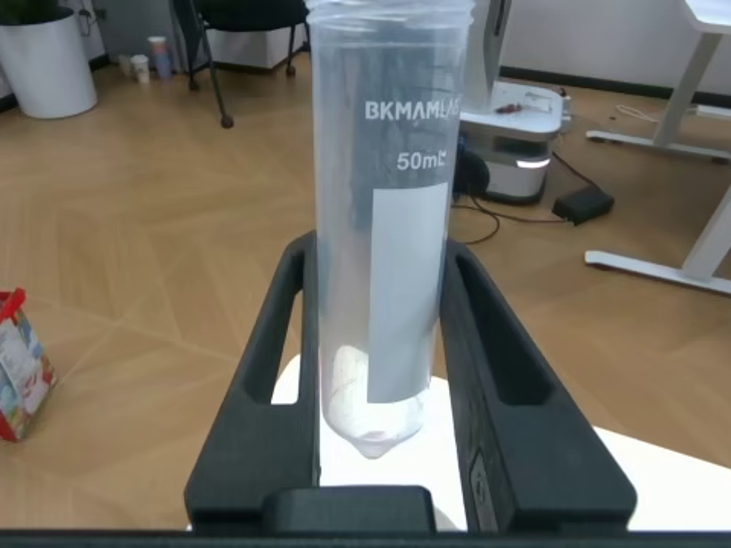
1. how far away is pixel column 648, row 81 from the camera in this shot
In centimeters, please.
275.3
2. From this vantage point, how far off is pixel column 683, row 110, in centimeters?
208.4
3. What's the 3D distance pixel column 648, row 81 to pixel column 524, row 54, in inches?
26.4
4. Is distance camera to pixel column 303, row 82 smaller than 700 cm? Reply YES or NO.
YES.
